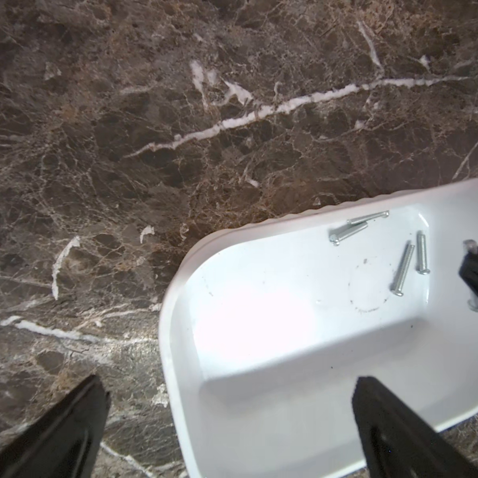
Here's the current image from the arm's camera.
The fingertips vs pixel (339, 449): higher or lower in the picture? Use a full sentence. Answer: In the picture, the fingertips appear higher than pixel (339, 449).
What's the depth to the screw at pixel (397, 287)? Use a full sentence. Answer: Looking through the camera, the screw at pixel (397, 287) is about 0.235m away.
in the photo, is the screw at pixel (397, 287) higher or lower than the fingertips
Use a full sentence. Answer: In the photo, the screw at pixel (397, 287) appears higher than the fingertips.
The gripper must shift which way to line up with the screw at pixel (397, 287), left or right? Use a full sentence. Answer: From the hand's current position, the screw at pixel (397, 287) is to the right.
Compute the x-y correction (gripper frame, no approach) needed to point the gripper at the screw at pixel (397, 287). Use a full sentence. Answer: The in-plane displacement from the gripper axis to the screw at pixel (397, 287) amounts to 0.146m right and 0.054m down.
